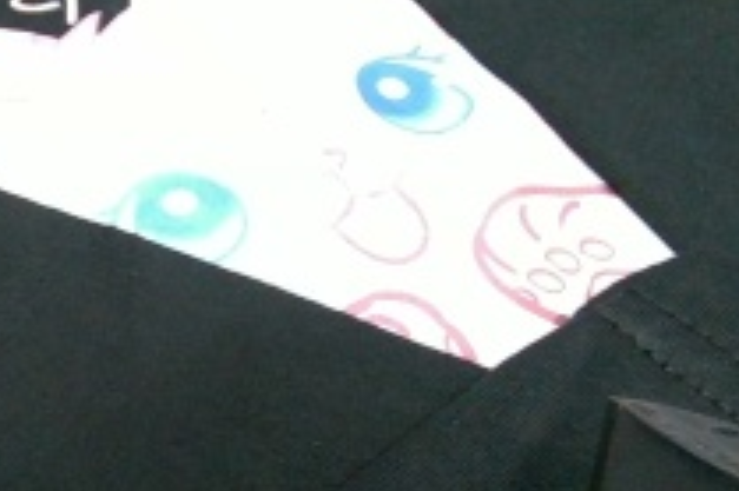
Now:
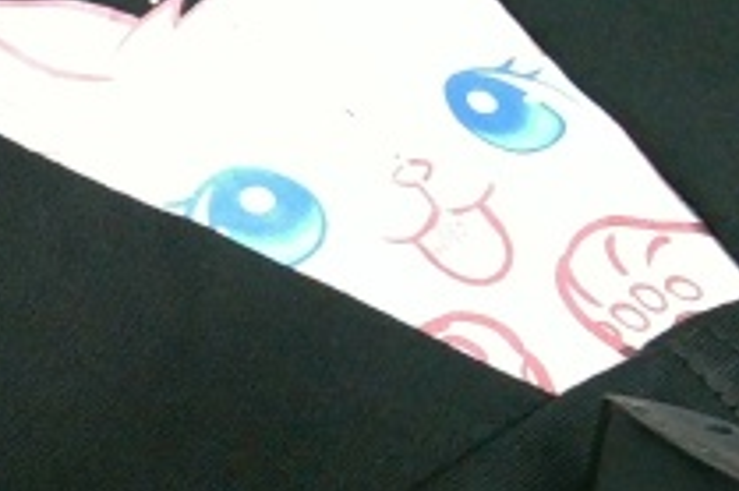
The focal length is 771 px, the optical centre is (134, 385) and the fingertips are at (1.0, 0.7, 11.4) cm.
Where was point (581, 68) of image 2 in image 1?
[486, 47]
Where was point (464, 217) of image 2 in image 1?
[381, 200]
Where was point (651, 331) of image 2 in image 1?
[568, 293]
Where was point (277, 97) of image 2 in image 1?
[196, 103]
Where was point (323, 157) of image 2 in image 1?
[243, 155]
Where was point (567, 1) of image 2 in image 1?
out of view
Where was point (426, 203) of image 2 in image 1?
[342, 189]
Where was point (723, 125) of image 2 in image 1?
[622, 90]
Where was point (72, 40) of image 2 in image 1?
out of view
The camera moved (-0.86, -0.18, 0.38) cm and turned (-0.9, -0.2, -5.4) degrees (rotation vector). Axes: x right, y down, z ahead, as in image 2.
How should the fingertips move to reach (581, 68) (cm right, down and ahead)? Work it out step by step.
Match in image 1: (486, 47)
Lens distortion: small
Corrected for the turn = (486, 47) rotated by (0.9, 0.2, 5.4) degrees = (523, 67)
Shift in x = 523 - 581 = -58 px
Pixels from centre = 523 - 134 = 389 px
Depth = (focal length · move right - pixels from centre · move ahead) / shift = (771 · (-0.86) - 389 · 0.38) / (-58) = (-663.06 - 147.82) / (-58) = -810.88 / (-58) = 14.0 cm
Right of the camera = (x - centre x) · depth / focal length = (581 - 134) · 14.0 / 771 = 8.1 cm
Down from the camera = (y - centre y) · depth / focal length = (68 - 385) · 14.0 / 771 = -5.8 cm
Offset = (right, down, depth) - fingertips = (8.1, -5.8, 14.0) - (1.0, 0.7, 11.4) = (7.1, -6.5, 2.6) cm
Between the fingers? no
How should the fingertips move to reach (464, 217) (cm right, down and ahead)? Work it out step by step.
Match in image 1: (381, 200)
Lens distortion: small
Corrected for the turn = (381, 200) rotated by (0.9, 0.2, 5.4) degrees = (402, 211)
Shift in x = 402 - 464 = -62 px
Pixels from centre = 402 - 134 = 268 px
Depth = (focal length · move right - pixels from centre · move ahead) / shift = (771 · (-0.86) - 268 · 0.38) / (-62) = (-663.06 - 101.84) / (-62) = -764.9 / (-62) = 12.3 cm
Right of the camera = (x - centre x) · depth / focal length = (464 - 134) · 12.3 / 771 = 5.3 cm
Down from the camera = (y - centre y) · depth / focal length = (217 - 385) · 12.3 / 771 = -2.7 cm
Offset = (right, down, depth) - fingertips = (5.3, -2.7, 12.3) - (1.0, 0.7, 11.4) = (4.3, -3.4, 0.9) cm
Between the fingers? no
